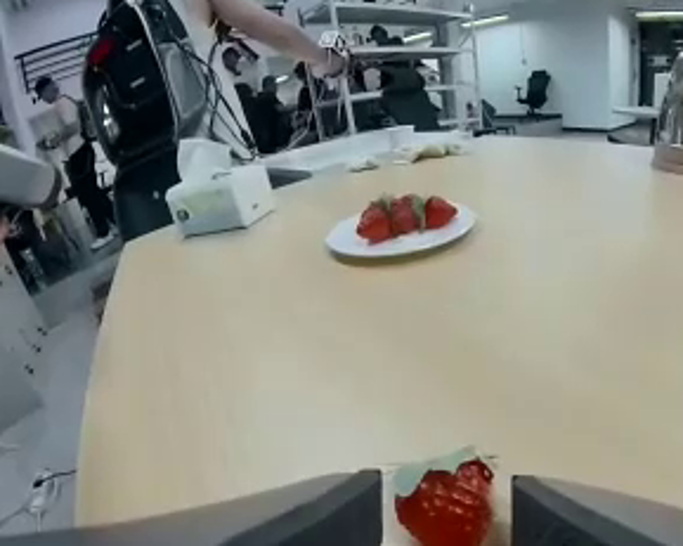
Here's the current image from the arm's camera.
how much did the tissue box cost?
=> i can't tell what the tissue box cost from a photo.
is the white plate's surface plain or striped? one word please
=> plain
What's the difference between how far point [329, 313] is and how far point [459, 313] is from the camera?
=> 1.7 in
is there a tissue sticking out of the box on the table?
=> yes, a white tissue is poking out of the top of the box.
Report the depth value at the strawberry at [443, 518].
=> 3.8 in
